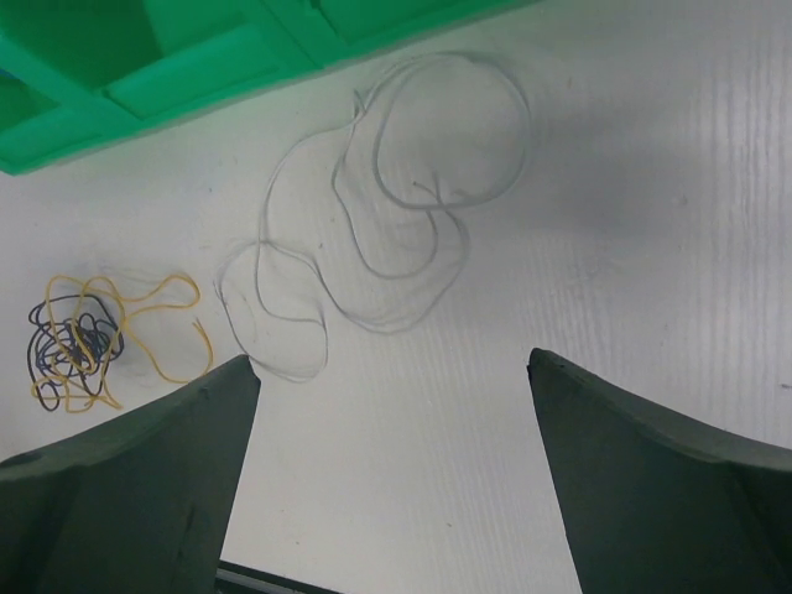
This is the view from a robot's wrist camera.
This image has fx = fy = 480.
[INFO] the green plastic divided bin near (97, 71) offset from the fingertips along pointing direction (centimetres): 14.2
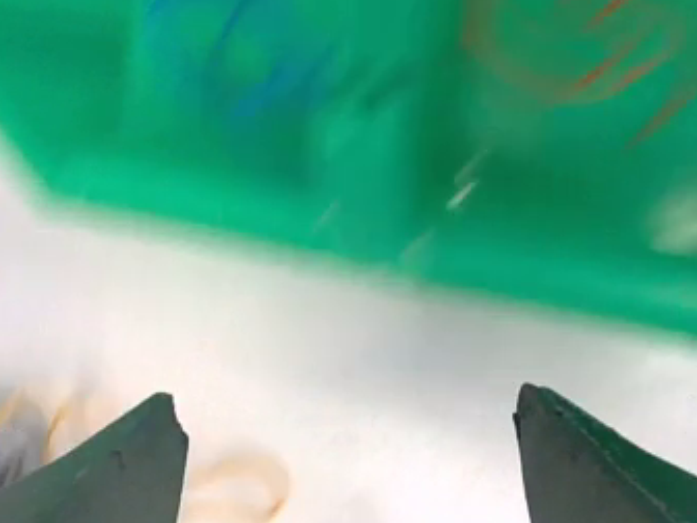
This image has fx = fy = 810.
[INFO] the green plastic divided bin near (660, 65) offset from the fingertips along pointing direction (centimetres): 12.9
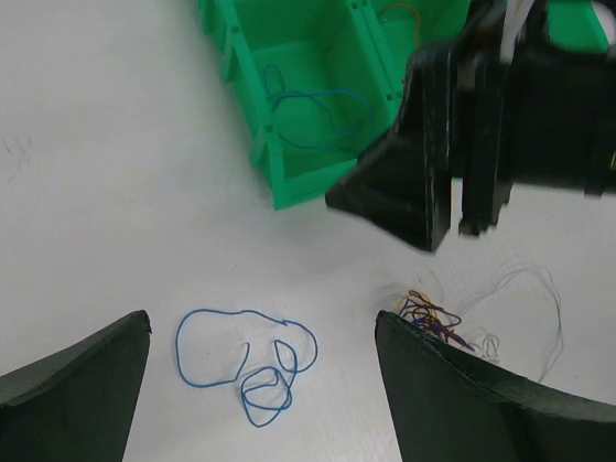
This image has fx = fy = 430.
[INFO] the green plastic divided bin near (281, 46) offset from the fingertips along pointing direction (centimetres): 37.8
